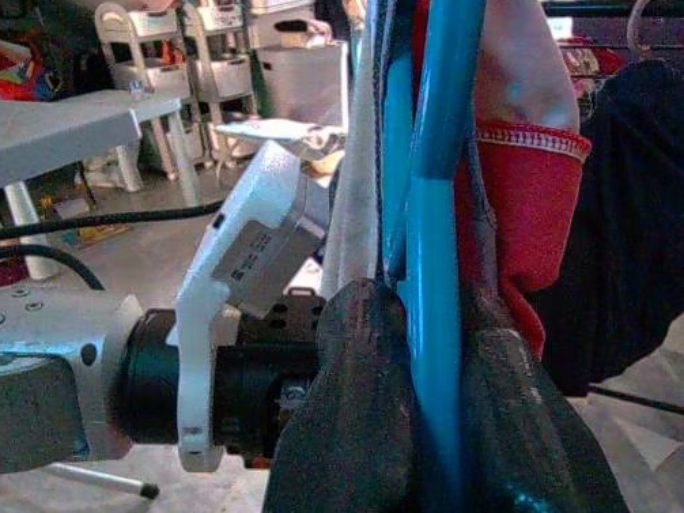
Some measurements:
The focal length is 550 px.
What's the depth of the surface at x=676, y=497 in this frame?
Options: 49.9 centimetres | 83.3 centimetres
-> 83.3 centimetres
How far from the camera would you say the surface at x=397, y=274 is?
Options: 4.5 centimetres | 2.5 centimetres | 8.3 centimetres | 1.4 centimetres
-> 8.3 centimetres
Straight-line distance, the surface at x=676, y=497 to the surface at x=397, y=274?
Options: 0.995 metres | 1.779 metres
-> 0.995 metres
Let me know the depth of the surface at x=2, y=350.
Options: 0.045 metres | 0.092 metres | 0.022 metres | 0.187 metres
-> 0.187 metres
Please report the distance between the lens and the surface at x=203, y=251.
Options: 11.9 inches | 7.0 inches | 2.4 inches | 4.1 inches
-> 7.0 inches
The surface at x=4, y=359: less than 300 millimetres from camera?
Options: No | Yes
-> Yes
